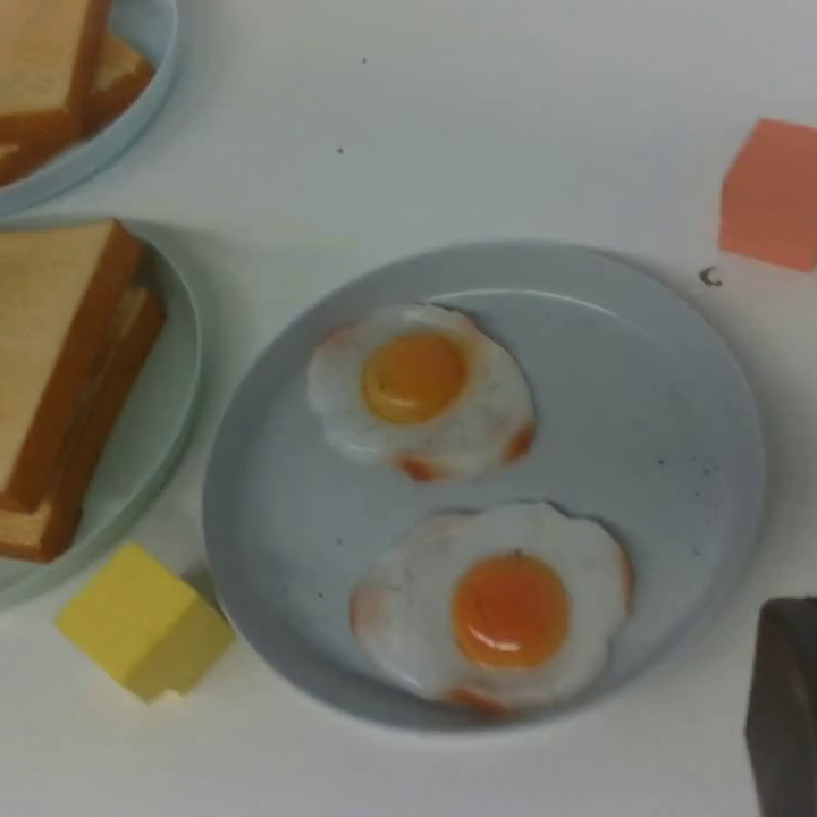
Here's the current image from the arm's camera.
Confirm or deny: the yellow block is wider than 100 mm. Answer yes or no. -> no
